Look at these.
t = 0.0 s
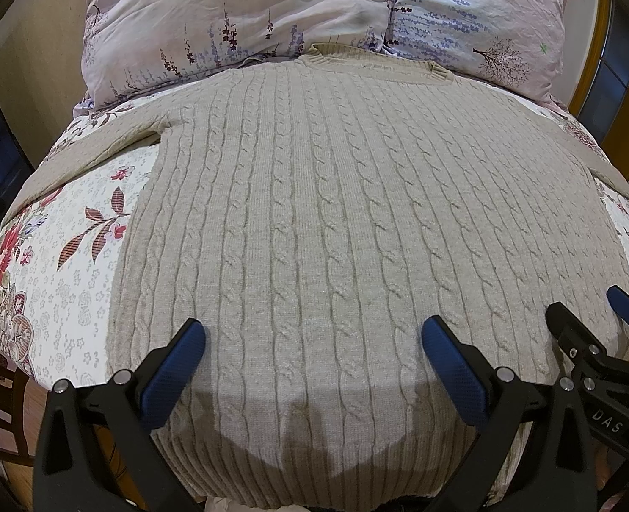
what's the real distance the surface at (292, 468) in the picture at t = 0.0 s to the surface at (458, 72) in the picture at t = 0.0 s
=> Approx. 545 millimeters.
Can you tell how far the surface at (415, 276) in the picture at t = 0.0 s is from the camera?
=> Approx. 122 millimeters.
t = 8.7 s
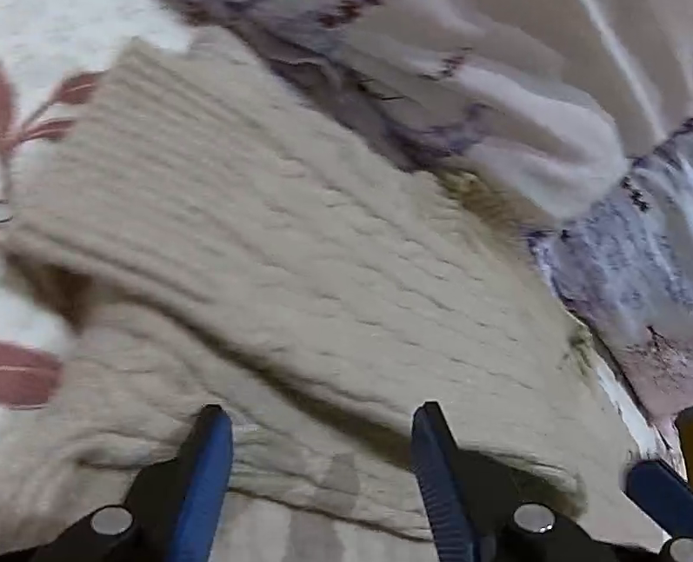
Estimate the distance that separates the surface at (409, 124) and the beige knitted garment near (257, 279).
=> Approx. 147 millimeters.
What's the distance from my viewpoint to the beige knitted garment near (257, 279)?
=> Approx. 148 millimeters.
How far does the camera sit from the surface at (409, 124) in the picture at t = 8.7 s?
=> Approx. 260 millimeters.
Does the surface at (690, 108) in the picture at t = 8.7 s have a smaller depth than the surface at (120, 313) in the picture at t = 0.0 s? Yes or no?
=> No.
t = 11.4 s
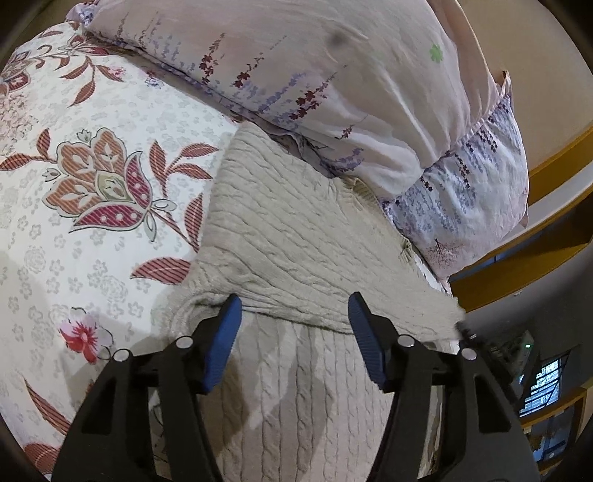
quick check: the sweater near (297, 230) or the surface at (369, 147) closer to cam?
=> The sweater near (297, 230).
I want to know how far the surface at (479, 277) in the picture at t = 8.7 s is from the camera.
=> Approx. 273 millimeters.
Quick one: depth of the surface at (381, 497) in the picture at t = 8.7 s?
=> Approx. 160 millimeters.
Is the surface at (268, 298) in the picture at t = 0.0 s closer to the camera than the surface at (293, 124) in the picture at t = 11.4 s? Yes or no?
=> Yes.
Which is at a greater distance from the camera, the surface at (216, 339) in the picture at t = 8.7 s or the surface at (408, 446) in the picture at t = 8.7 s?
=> The surface at (408, 446) in the picture at t = 8.7 s.
